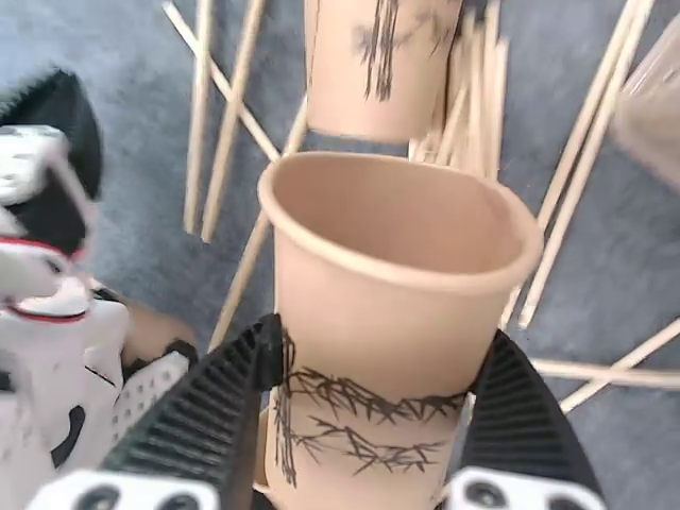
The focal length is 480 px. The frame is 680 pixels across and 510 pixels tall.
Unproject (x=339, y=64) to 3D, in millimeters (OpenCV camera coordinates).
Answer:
(-4, -73, 183)

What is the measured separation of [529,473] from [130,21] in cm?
26.1

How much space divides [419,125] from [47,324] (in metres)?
0.162

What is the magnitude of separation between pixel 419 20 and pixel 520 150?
0.091 meters

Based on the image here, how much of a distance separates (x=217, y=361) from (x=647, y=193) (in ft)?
0.743

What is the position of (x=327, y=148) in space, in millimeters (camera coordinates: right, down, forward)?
(-12, -55, 245)

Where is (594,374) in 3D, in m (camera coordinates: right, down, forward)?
(0.130, 0.063, 0.256)

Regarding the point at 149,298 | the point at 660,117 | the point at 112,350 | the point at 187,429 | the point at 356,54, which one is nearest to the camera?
the point at 187,429

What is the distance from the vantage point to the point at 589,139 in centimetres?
23.3

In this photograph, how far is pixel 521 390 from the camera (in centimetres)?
10.3

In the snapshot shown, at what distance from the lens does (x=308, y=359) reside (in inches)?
4.36

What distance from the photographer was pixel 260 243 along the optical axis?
0.258 metres

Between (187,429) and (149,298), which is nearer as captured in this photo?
(187,429)

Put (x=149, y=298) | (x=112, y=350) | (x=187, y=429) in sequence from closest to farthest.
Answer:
(x=187, y=429)
(x=112, y=350)
(x=149, y=298)

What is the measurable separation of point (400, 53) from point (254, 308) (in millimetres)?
153

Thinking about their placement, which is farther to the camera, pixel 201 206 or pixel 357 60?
pixel 201 206

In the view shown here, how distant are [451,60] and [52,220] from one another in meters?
0.183

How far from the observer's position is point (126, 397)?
260 mm

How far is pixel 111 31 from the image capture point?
24.1 cm

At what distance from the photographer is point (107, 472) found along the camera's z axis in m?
0.078

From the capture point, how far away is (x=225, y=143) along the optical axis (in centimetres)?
24.2

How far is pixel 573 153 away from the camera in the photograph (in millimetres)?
234

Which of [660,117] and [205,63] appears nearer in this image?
[660,117]
